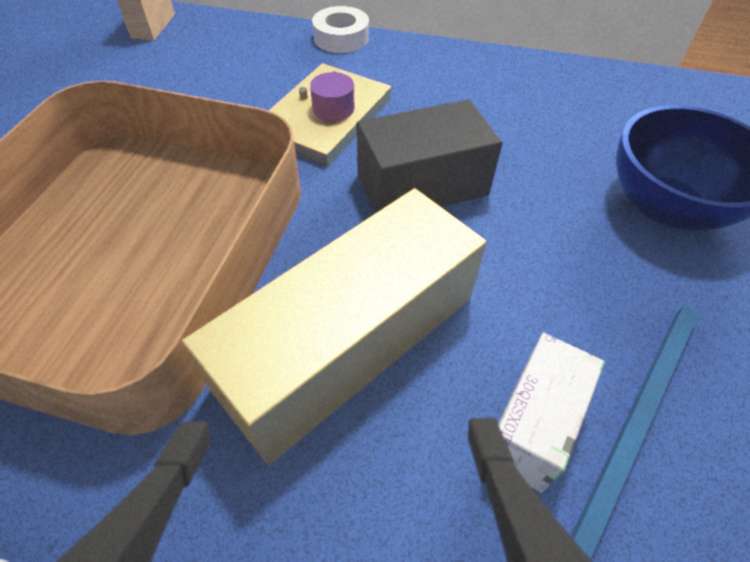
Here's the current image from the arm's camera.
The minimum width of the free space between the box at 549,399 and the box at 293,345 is 0.055 m.
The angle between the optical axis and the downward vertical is 37°.
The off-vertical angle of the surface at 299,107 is 90°.
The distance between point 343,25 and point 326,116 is 0.174 m.
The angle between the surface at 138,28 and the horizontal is 90°.
